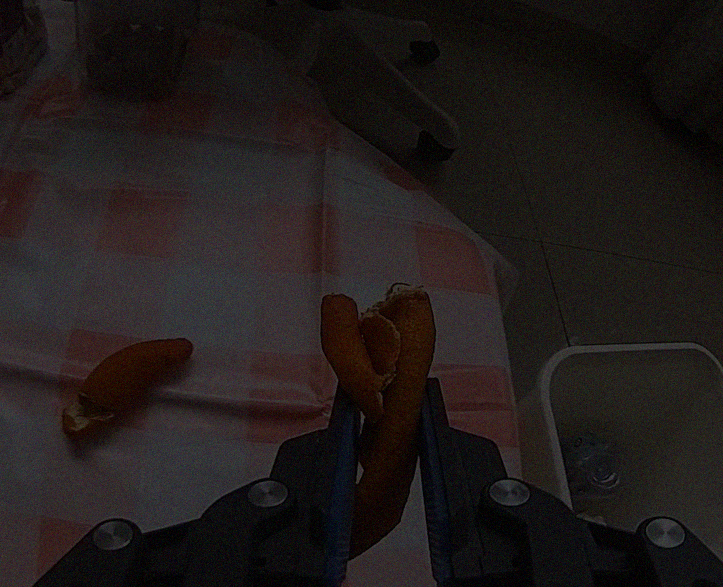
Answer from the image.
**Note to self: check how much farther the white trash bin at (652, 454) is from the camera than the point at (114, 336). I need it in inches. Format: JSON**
{"value_in": 6.7}

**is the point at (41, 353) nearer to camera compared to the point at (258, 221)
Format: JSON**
{"value": true}

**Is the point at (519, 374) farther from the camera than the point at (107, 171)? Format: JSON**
{"value": true}

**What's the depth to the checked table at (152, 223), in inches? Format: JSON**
{"value_in": 12.2}

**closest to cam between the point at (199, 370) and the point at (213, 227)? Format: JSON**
{"value": "point at (199, 370)"}

